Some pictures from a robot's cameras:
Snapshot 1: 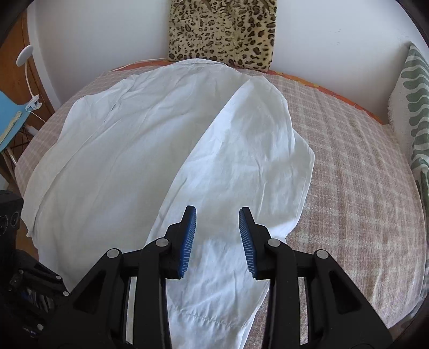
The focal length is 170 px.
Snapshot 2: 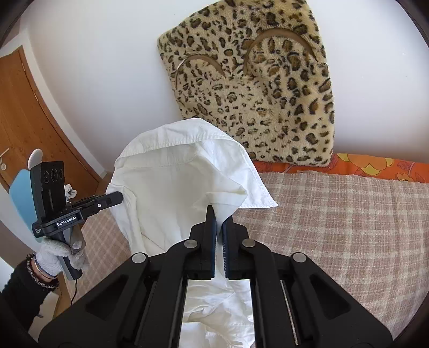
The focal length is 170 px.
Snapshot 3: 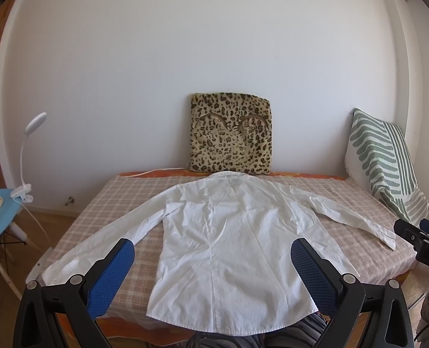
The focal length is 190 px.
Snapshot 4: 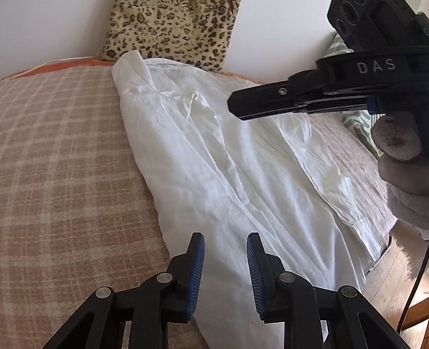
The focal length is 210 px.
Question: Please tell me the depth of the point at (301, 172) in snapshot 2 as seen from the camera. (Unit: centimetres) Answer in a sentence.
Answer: Measured from the camera, the point at (301, 172) in snapshot 2 is 29.7 cm away.

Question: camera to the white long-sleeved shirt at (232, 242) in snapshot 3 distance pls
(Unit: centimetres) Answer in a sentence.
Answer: The distance between the camera and the white long-sleeved shirt at (232, 242) in snapshot 3 comes out to 40.3 cm.

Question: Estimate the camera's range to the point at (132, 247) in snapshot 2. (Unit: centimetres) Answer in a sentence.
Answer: The distance from the camera to the point at (132, 247) in snapshot 2 is 18.1 cm.

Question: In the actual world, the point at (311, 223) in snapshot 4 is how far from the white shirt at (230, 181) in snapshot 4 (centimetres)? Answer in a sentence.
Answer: The segment joining the point at (311, 223) in snapshot 4 and the white shirt at (230, 181) in snapshot 4 has a length of 11.0 cm.

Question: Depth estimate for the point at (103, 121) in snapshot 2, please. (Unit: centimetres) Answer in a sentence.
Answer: From where the picture was taken, the point at (103, 121) in snapshot 2 is about 78.4 cm away.

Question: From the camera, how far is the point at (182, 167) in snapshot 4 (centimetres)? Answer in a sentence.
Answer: In camera coordinates, the point at (182, 167) in snapshot 4 has a depth of 20.2 cm.

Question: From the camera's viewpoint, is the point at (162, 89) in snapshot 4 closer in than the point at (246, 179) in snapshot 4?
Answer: No

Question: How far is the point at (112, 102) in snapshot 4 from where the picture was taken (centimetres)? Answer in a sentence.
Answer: The depth at the point at (112, 102) in snapshot 4 is 28.5 cm.

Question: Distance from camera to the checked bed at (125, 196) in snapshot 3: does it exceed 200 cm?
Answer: No

